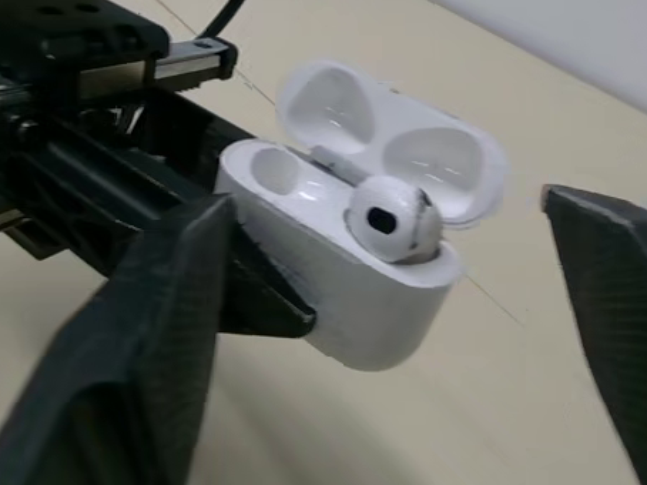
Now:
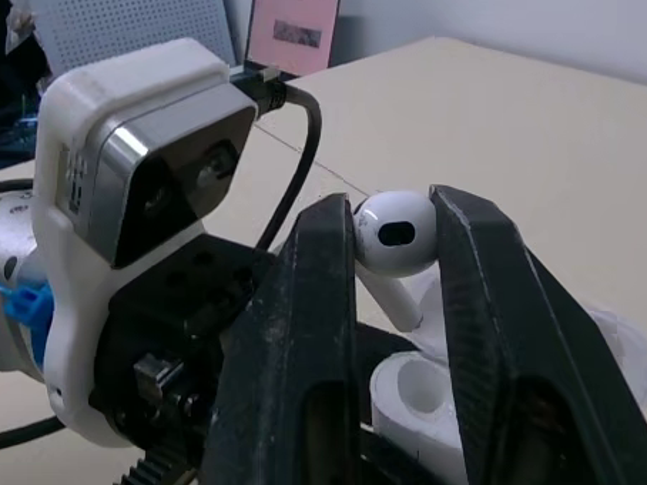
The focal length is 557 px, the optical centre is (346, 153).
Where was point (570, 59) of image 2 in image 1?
[486, 20]
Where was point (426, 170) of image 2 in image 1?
hidden
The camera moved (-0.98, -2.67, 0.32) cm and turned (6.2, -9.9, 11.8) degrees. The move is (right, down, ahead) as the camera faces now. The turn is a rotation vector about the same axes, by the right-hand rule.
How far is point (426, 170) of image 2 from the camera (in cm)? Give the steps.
Same point in image 1: hidden, so can't triangulate
Depth by eye ≈ 50.9 cm
